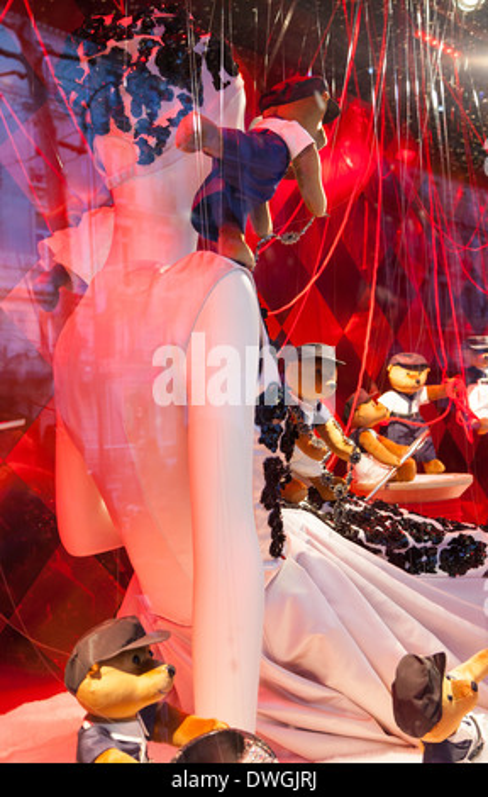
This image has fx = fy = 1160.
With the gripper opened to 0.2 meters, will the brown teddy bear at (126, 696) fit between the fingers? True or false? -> True
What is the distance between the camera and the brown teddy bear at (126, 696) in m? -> About 1.26 meters
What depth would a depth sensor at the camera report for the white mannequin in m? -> About 1.38 meters
